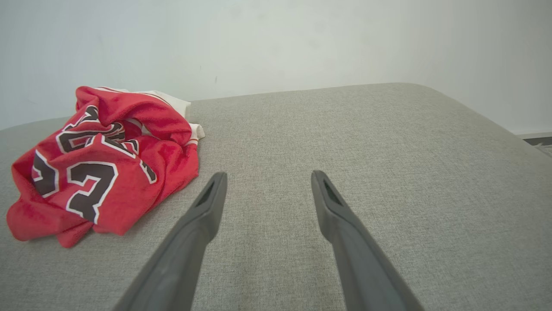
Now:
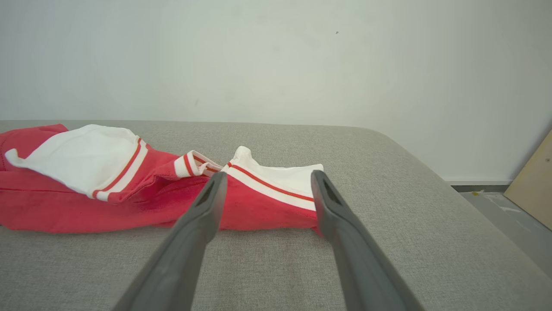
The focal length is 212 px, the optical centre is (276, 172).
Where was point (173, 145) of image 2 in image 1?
[200, 123]
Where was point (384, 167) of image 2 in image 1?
[438, 122]
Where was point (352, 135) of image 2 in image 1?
[393, 91]
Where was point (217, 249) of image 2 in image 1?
[263, 225]
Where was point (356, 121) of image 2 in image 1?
[392, 77]
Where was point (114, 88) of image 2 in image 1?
[134, 75]
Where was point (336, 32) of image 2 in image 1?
out of view
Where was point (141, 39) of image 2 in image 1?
[152, 17]
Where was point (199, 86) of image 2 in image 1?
[217, 60]
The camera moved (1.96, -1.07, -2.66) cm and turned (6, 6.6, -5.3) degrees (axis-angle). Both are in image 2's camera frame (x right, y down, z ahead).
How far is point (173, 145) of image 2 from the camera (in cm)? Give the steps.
Same point in image 1: (200, 123)
Lens distortion: small
Corrected for the turn = (200, 123) rotated by (-6, -6.6, 5.3) degrees = (177, 136)
Disparity in y = 136 - 145 = -9 px, too small to triangulate
Estimated depth ≈ 34.7 cm
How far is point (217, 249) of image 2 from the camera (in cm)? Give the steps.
Same point in image 1: (263, 225)
Lens distortion: small
Corrected for the turn = (263, 225) rotated by (-6, -6.6, 5.3) degrees = (231, 248)
Disparity in x = 231 - 217 = 14 px
Pixels from centre = 231 - 276 = -45 px
Depth = (focal length × move right - pixels from centre × move ahead) / disparity = (212 × 1.96 - (-45) × (-2.66)) / 14 = (415.52 - 119.7) / 14 = 295.82 / 14 = 21.1 cm
